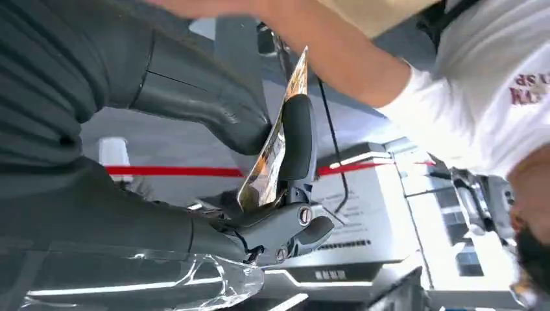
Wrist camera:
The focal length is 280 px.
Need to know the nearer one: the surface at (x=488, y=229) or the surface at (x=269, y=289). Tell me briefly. The surface at (x=488, y=229), it seems.
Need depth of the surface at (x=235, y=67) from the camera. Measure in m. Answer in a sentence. The surface at (x=235, y=67) sits about 1.25m away.
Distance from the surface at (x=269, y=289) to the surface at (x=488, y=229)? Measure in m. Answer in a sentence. It's about 4.45m.
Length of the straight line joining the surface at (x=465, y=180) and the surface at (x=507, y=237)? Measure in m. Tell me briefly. Straight line: 0.37m.
